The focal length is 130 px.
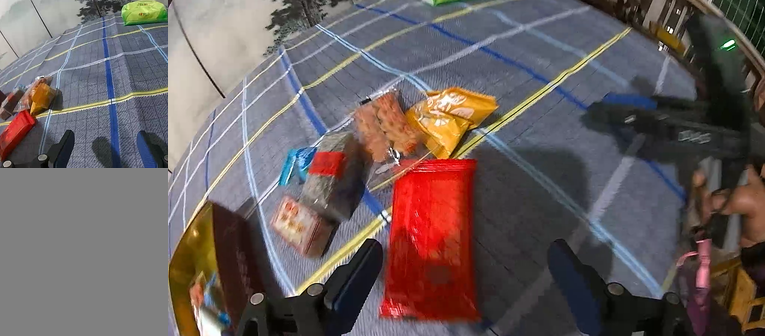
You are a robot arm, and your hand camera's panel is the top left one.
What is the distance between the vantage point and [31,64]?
459 millimetres

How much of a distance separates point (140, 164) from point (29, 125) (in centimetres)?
17.7

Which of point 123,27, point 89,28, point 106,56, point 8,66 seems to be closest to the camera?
point 106,56

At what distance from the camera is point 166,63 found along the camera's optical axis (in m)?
0.168

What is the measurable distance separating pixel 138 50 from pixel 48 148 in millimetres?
225

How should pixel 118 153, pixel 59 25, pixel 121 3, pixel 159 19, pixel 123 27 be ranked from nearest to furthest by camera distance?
pixel 118 153 → pixel 159 19 → pixel 123 27 → pixel 121 3 → pixel 59 25

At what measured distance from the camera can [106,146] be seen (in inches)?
4.78

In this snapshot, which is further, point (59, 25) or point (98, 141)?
point (59, 25)

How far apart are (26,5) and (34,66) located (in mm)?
926

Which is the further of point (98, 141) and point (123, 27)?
point (123, 27)

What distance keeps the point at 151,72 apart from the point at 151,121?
0.082 metres

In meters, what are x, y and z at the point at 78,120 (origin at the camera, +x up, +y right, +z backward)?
(-0.048, -0.009, -0.164)

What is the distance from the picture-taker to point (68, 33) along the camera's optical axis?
21.56 inches

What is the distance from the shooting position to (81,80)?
0.748ft

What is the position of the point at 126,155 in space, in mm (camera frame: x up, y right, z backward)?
(-69, 40, -104)

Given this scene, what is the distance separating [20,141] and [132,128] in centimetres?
18.6

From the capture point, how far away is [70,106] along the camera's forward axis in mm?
191

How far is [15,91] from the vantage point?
0.255 metres

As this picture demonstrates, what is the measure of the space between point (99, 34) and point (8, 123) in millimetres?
341

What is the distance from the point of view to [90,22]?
543mm

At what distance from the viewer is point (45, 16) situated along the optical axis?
100.7cm

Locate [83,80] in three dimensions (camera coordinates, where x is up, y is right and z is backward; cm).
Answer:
(0.7, -0.1, -22.5)

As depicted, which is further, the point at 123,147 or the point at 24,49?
the point at 24,49
